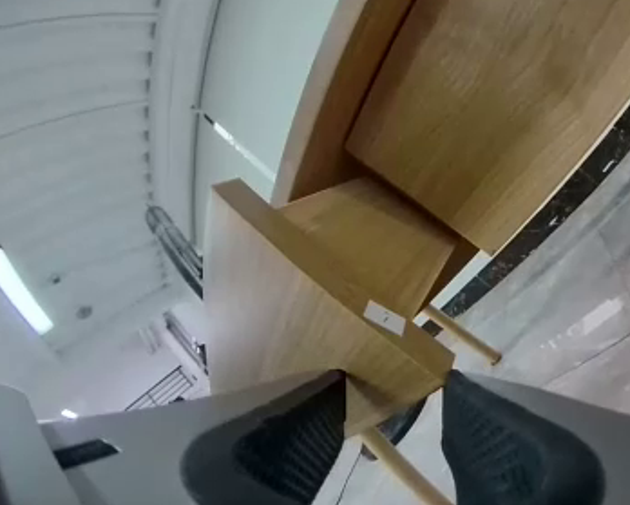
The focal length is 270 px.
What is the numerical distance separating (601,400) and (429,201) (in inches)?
19.14

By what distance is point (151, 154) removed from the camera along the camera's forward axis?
2714 millimetres

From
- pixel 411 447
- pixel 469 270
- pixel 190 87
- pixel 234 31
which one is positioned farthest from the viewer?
pixel 190 87

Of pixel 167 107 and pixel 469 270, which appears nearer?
pixel 469 270

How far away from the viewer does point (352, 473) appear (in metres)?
0.942

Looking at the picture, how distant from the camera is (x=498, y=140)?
0.115 m

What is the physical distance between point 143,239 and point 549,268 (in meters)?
4.068

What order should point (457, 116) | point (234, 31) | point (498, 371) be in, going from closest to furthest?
1. point (457, 116)
2. point (498, 371)
3. point (234, 31)

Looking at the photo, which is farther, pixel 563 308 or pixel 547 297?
pixel 547 297

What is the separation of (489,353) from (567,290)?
297mm

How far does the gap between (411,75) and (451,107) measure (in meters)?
0.030

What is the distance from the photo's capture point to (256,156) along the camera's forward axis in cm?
212.0

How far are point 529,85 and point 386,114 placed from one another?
0.272 feet

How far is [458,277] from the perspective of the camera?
1247mm

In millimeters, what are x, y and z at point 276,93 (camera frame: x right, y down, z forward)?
(-305, -1061, 1733)

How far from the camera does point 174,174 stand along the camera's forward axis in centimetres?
283.4

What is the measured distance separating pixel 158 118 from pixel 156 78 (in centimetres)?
35.3

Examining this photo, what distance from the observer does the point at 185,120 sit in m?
2.460

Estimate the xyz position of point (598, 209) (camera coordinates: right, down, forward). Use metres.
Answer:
(0.952, -0.140, 0.615)

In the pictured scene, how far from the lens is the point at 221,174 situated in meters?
2.561

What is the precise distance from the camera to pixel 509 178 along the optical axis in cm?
12.1

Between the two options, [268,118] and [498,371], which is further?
[268,118]

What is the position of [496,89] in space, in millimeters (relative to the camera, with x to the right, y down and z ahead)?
(88, -84, 105)
